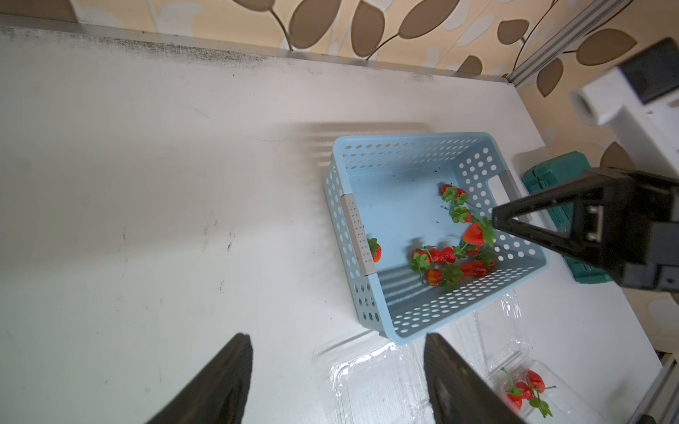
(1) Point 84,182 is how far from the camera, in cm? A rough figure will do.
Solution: 24 centimetres
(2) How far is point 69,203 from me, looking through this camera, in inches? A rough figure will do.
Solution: 9 inches
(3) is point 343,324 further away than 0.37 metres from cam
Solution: nope
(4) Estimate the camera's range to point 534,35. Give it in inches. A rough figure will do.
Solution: 23 inches
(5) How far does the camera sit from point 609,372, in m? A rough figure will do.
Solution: 0.43 metres
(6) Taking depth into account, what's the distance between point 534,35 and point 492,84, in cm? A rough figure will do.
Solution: 13 centimetres
